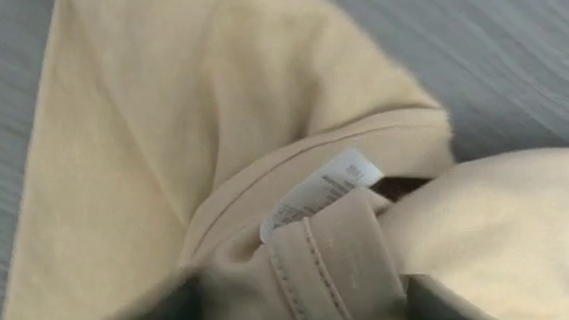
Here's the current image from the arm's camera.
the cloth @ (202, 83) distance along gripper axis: 0.05 m.
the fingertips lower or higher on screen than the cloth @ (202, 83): Lower.
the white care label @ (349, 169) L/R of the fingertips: Right.
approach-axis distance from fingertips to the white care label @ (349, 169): 0.02 m.
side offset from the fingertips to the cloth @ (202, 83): 0.03 m left.
